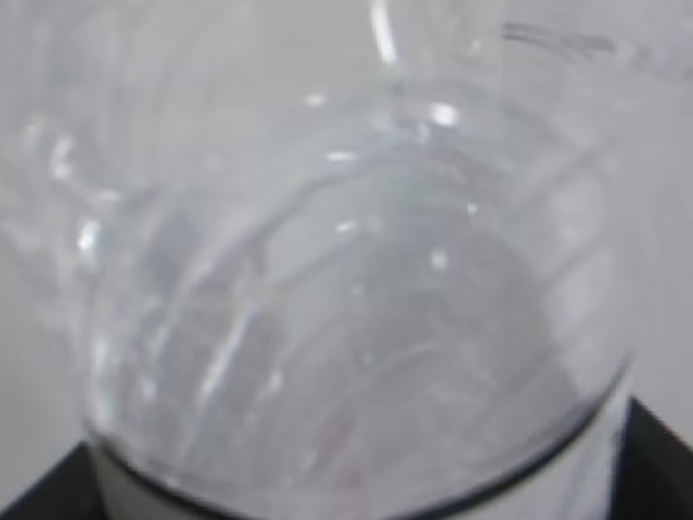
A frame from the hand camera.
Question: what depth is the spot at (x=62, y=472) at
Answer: Approximately 9 cm

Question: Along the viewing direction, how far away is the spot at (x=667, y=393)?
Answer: Approximately 40 cm

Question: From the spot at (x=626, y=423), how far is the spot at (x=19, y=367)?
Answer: Approximately 21 cm

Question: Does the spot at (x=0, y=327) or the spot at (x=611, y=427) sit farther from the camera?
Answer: The spot at (x=0, y=327)

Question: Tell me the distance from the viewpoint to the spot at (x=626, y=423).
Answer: Approximately 10 cm

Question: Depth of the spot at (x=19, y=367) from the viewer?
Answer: Approximately 27 cm

